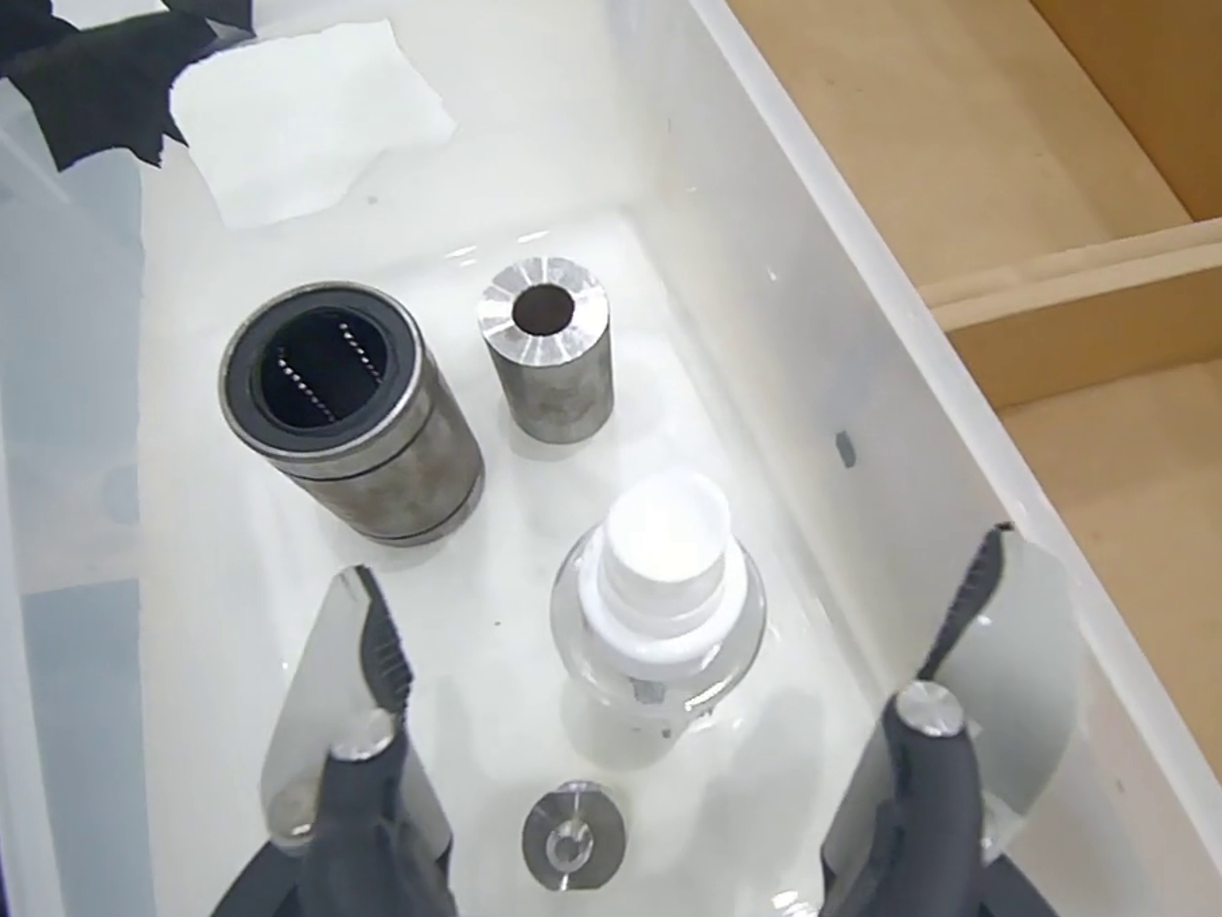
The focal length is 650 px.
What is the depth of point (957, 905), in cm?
6.8
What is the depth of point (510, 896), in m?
0.18
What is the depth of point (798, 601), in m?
0.21
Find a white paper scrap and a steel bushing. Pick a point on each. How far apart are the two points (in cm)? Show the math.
White paper scrap: pixel (303, 123), depth ~ 18.6 cm
Steel bushing: pixel (545, 357), depth ~ 18.2 cm
Offset across the image ~ 10.5 cm
Depth offset = 18.6 - 18.2 = 0.4 cm
Total distance = sqrt(offset across the image**2 + depth offset**2) = sqrt(10.5**2 + 0.4**2) = 10.5 cm
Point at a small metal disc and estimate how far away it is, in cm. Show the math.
Position in the image: (573, 834)
Edge pixels: (574, 783), (574, 890)
Size in pixels = 890 - 783 = 107 px
Actual size ~ 2.4 cm
Depth = focal length * actual size / size in pixels = 650 * 2.4 / 107 = 14.6 cm
